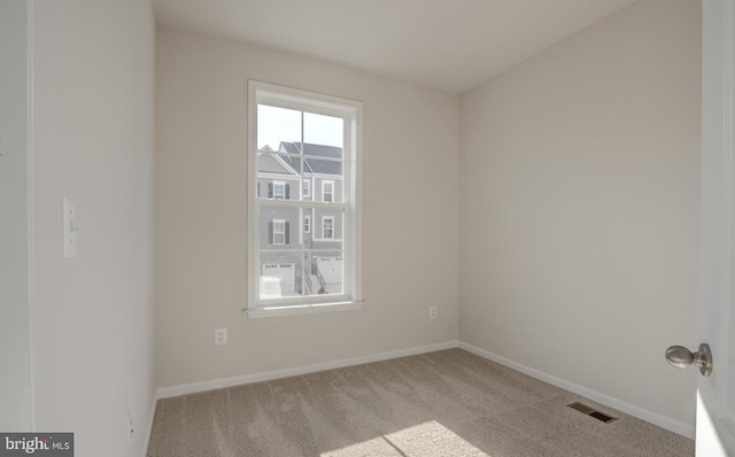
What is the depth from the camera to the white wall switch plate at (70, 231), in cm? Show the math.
Edges: (69, 199), (70, 258)
Physical span across the line of sight ≈ 12.3 cm
Apparent span = sqrt((70 - 69)^2 + (258 - 199)^2) = 59 px
Focal length ≈ 380 px
Depth = focal length * physical span / apparent span = 380 * 12.3 / 59 = 79.2 cm
